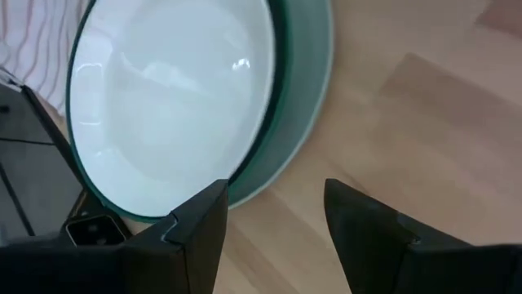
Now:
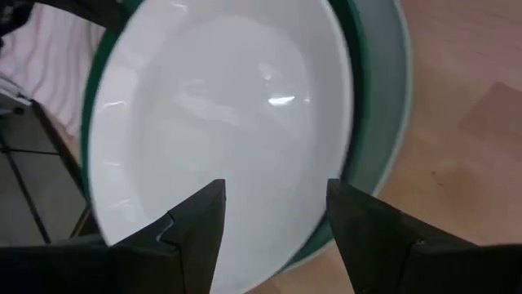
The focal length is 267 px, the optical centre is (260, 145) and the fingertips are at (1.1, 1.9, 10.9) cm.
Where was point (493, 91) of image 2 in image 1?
[406, 61]
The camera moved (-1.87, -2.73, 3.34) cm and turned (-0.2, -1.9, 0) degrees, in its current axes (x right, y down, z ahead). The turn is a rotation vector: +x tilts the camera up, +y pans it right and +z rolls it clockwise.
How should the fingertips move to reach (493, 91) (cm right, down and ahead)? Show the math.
Same point in image 1: (406, 61)
Lens distortion: small
Without the rotation = (406, 61) rotated by (0.2, 1.9, 0) degrees = (418, 58)
Shift in x = 418 - 493 = -75 px
Pixels from centre = 418 - 260 = 158 px
Depth = (focal length · move right - pixels from centre · move ahead) / shift = (267 · (-1.87) - 158 · 3.34) / (-75) = (-499.29 - 527.72) / (-75) = -1027.01 / (-75) = 13.7 cm
Right of the camera = (x - centre x) · depth / focal length = (493 - 260) · 13.7 / 267 = 12.0 cm
Down from the camera = (y - centre y) · depth / focal length = (91 - 145) · 13.7 / 267 = -2.8 cm
Offset = (right, down, depth) - fingertips = (12.0, -2.8, 13.7) - (1.1, 1.9, 10.9) = (10.9, -4.7, 2.8) cm
Between the fingers? no
